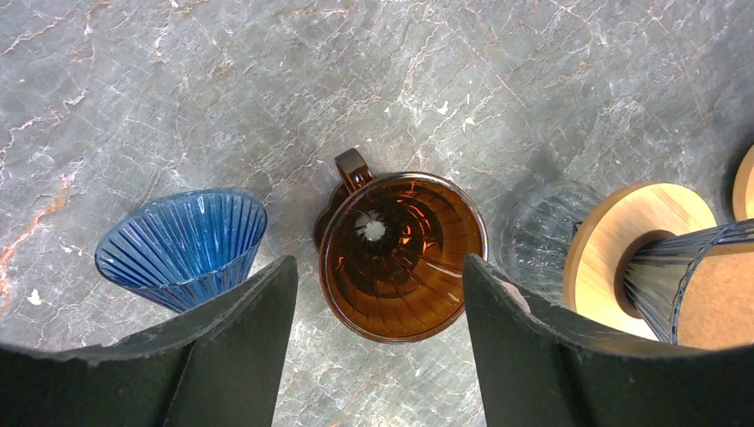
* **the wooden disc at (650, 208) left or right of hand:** right
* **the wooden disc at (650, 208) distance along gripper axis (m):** 0.073
